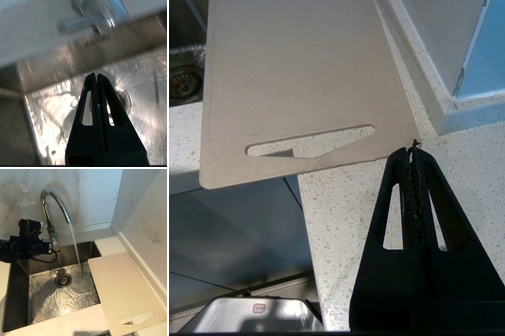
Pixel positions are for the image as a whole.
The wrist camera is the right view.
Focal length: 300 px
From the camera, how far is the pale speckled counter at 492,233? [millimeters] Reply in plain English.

I'd estimate 289 millimeters.

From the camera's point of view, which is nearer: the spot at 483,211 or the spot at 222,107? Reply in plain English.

Going with the spot at 483,211.

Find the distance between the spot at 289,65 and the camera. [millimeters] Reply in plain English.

Looks like 421 millimeters.

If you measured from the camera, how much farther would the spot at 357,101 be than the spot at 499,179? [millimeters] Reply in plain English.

67 millimeters farther.

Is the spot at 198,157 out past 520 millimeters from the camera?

No

